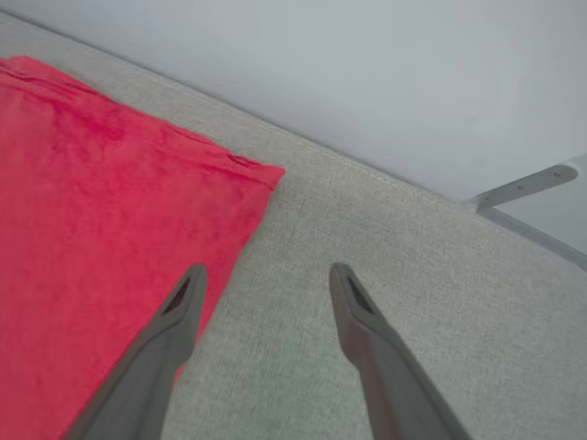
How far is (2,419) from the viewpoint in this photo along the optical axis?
152 millimetres

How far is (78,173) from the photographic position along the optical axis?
209mm

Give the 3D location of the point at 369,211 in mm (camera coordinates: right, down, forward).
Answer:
(60, -7, 252)

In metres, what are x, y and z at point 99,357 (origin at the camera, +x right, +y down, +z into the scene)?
(-0.120, 0.086, 0.174)

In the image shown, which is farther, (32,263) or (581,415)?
(581,415)

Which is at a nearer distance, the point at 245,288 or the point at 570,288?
the point at 245,288

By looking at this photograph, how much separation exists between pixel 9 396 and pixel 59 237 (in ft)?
0.327

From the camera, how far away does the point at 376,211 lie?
0.254 m

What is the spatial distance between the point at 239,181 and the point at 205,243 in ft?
0.178

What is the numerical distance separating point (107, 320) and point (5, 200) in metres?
0.113

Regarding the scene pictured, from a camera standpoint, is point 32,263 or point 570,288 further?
point 570,288

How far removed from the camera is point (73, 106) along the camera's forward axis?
0.224 metres

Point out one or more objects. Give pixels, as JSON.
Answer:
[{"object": "metal bracket", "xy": [527, 184]}]

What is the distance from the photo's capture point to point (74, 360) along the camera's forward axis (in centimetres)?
17.1

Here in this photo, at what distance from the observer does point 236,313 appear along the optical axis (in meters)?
0.198

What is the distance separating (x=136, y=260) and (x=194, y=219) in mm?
50

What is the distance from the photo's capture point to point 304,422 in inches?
7.65

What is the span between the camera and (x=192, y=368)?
0.182 m
